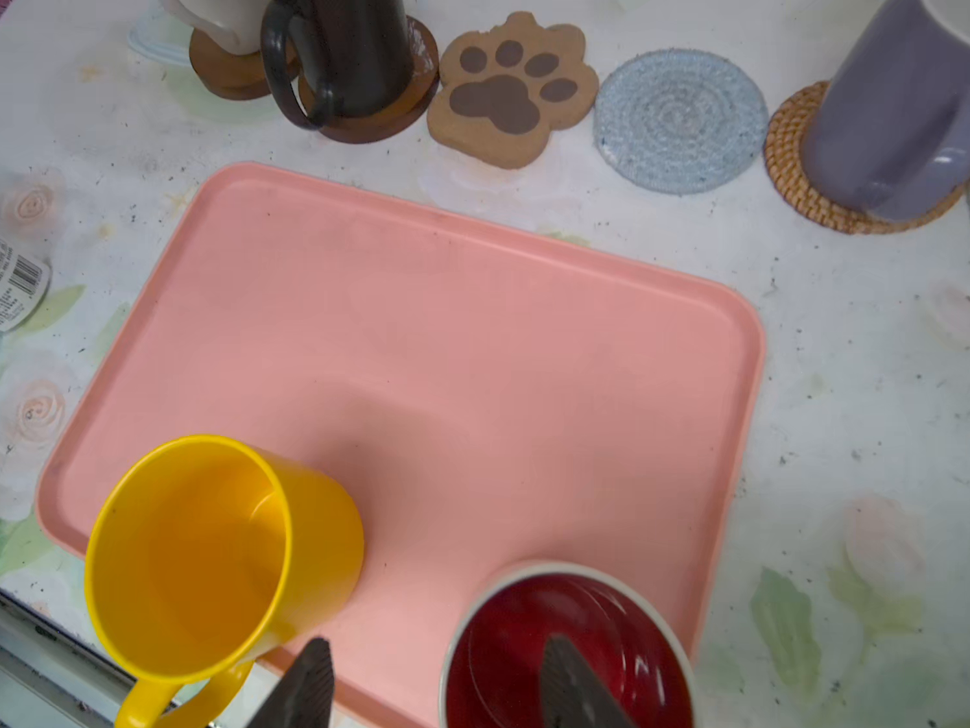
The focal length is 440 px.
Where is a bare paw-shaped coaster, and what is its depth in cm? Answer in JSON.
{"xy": [520, 82], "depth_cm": 30.7}
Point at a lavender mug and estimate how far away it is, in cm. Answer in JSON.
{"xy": [952, 82], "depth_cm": 18.3}
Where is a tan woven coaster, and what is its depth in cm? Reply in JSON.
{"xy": [788, 125], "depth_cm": 27.3}
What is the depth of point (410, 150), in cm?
31.3
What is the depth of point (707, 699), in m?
0.207
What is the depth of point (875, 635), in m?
0.204
